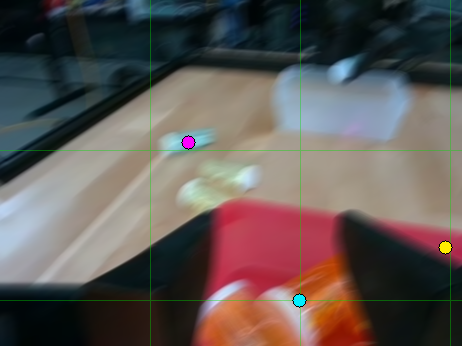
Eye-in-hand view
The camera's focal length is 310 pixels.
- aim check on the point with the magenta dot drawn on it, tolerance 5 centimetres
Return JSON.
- {"value": false}
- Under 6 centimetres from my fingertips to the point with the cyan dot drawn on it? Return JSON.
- {"value": false}
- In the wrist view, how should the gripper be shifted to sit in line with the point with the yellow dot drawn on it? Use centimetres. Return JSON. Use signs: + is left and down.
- {"left_cm": -12.3, "down_cm": 6.2}
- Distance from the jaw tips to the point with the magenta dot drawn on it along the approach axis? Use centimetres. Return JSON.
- {"value_cm": 31.8}
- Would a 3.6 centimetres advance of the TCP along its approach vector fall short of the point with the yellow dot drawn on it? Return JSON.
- {"value": true}
